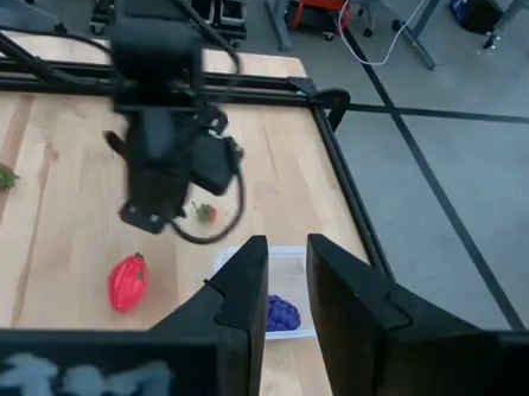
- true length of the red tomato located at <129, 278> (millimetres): 64
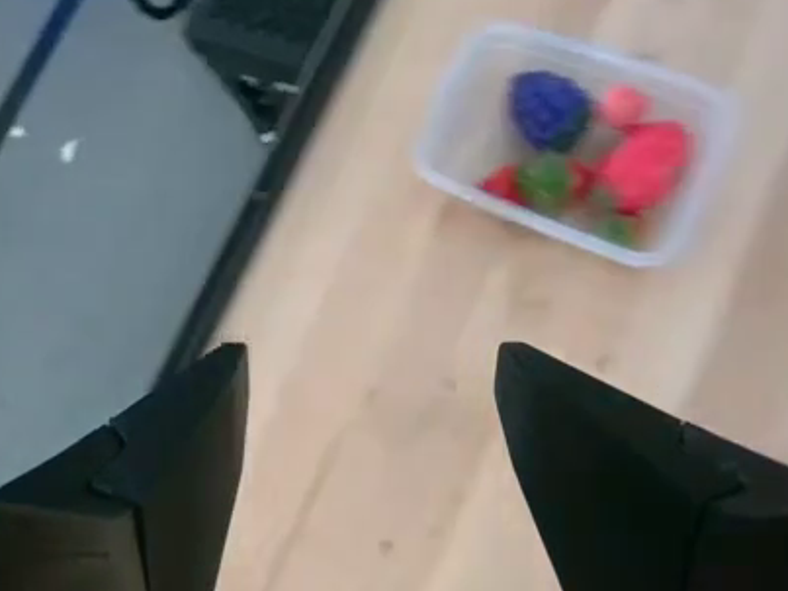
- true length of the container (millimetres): 173
